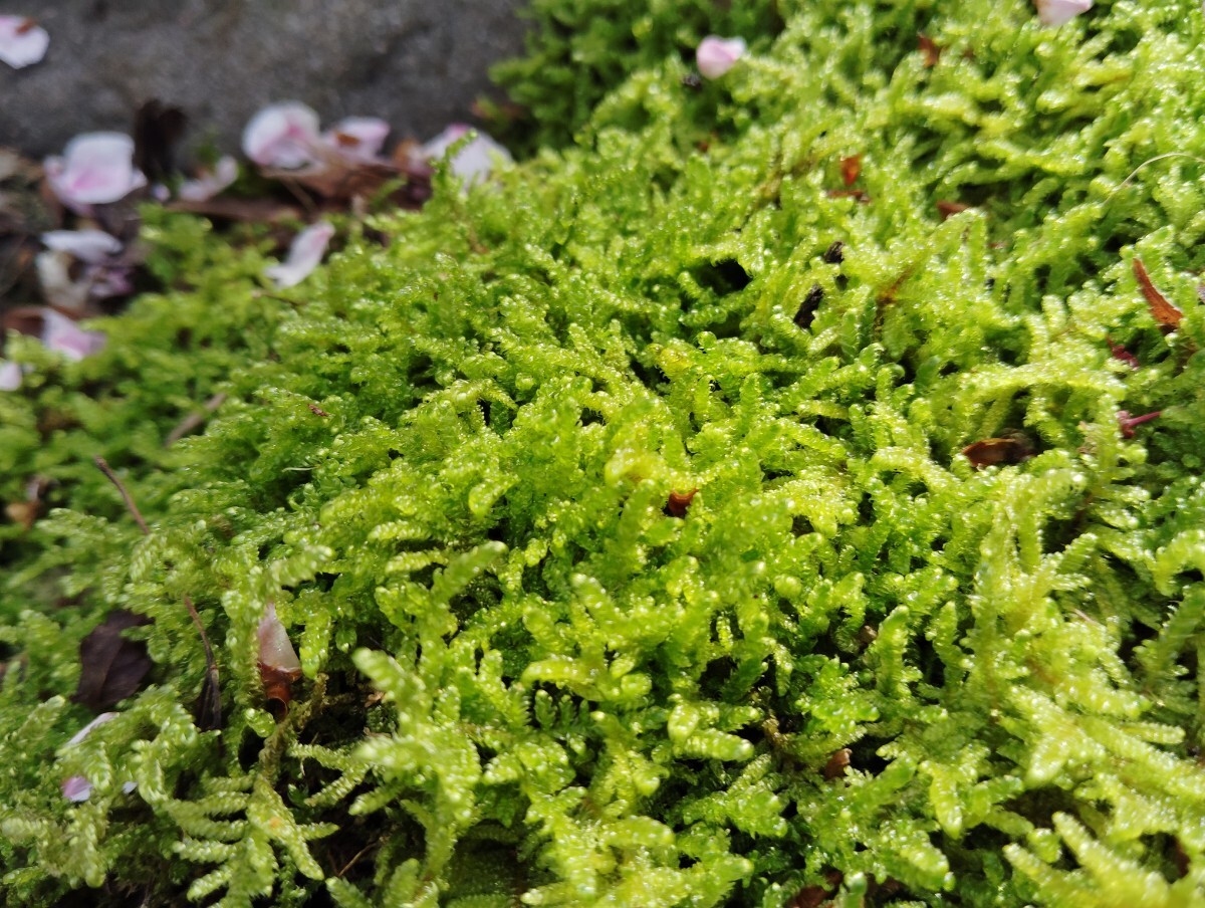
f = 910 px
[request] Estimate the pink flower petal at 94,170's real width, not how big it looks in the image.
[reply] Something like 1.2 centimetres.
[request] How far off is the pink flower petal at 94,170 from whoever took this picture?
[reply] It's about 15.1 centimetres away.
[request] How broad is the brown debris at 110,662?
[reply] 0.8 centimetres
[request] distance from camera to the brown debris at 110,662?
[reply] I'd say 9.8 centimetres.
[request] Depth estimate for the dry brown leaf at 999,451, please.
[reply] The depth is 9.1 centimetres.
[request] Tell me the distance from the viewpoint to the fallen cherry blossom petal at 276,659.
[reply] It's roughly 8.7 centimetres from the lens.
